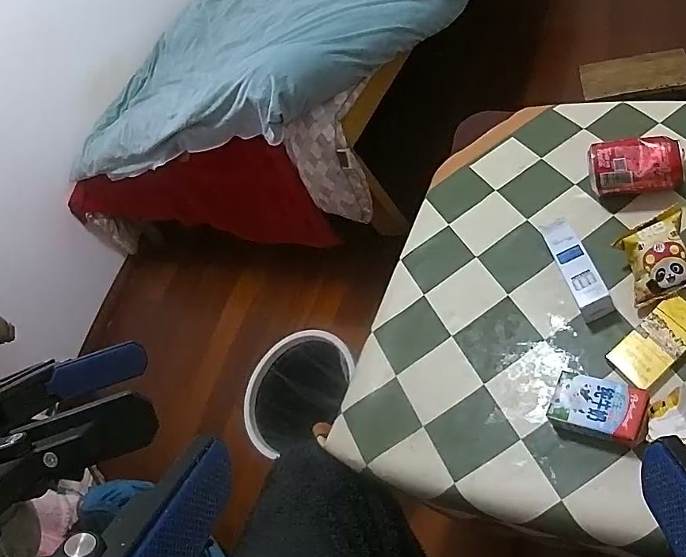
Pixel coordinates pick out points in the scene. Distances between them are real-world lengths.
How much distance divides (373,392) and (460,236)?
23.3 cm

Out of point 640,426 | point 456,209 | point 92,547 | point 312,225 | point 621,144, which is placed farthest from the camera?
point 312,225

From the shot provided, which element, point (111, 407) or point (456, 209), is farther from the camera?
point (456, 209)

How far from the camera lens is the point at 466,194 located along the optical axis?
665 millimetres

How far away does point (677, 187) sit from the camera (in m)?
0.477

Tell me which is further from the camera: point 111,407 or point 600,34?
point 600,34

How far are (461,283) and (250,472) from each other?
874mm

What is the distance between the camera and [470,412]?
0.488 m

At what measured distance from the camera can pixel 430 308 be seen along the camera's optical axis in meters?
0.593

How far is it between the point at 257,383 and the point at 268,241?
65.1cm

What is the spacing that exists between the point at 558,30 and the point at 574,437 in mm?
1637

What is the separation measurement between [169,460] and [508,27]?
6.516 feet

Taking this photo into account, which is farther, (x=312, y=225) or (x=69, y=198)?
(x=69, y=198)

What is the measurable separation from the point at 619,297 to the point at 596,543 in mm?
258

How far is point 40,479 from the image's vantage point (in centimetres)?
12.6

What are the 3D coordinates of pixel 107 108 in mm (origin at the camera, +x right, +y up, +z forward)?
(-1115, 770, 1969)

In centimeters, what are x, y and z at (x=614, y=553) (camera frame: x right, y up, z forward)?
(25.4, -27.3, 36.8)

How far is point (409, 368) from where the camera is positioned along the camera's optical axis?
1.847 feet

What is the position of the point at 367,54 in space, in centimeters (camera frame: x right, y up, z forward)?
(3.7, 48.3, 98.0)

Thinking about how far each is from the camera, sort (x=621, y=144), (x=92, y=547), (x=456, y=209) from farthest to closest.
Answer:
(x=456, y=209)
(x=621, y=144)
(x=92, y=547)

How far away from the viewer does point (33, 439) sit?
5.11 inches

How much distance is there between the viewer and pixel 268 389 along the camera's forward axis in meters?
0.958

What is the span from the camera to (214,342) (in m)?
1.570
